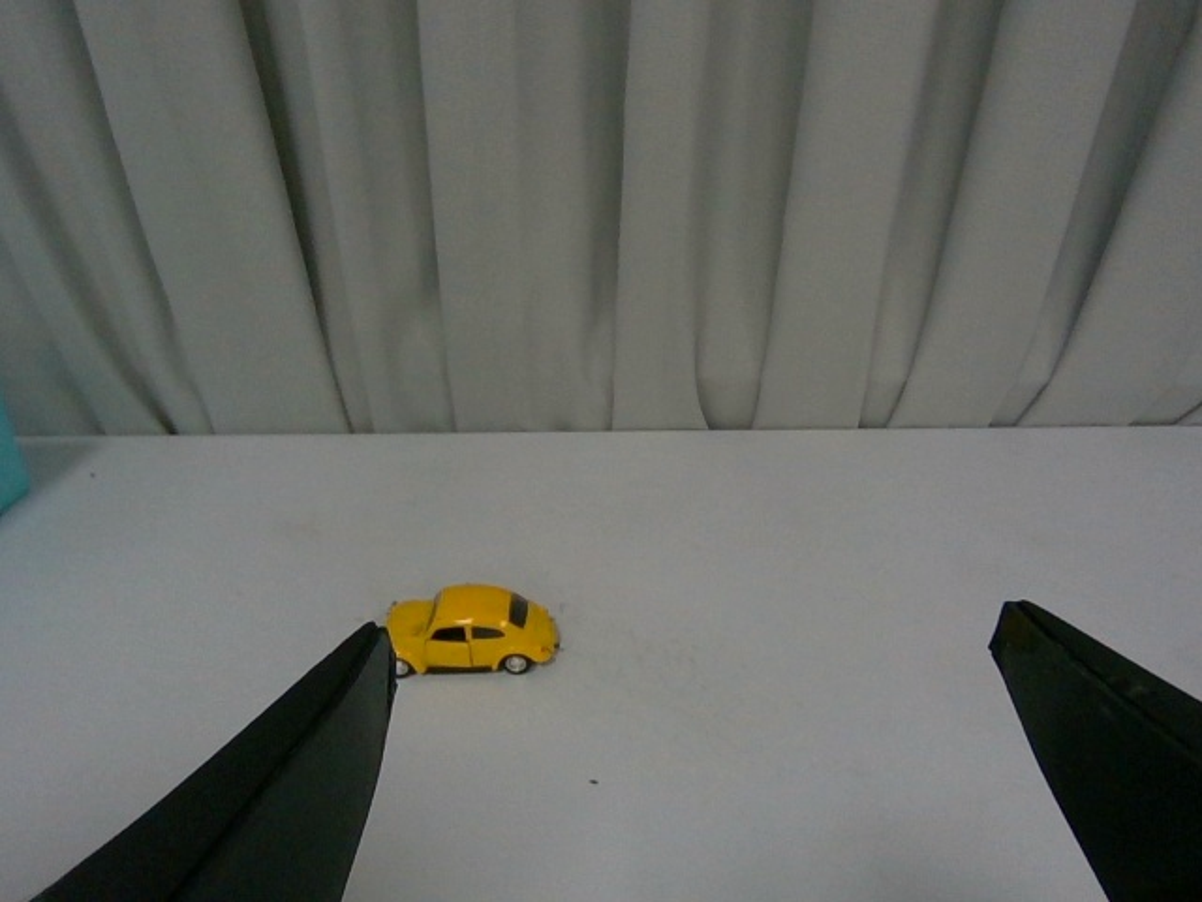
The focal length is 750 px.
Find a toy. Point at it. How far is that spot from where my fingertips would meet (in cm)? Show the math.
Where the fingertips would meet: pixel (660, 628), depth ≈ 10.0 cm
Toy: pixel (474, 628), depth ≈ 40.6 cm
Forward = object depth - fingertip depth = 40.6 - 10.0 = 30.6 cm
Right of the fingertips ≈ -7.7 cm
Down from the fingertips ≈ 6.9 cm
Total distance = √(forward² + right² + down²) = √(30.6² + (-7.7)² + 6.9²) = 32.3 cm
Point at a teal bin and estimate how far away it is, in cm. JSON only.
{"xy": [14, 478], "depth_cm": 60.6}
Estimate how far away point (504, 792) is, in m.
0.374
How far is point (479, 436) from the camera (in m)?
0.696
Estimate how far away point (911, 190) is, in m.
0.564
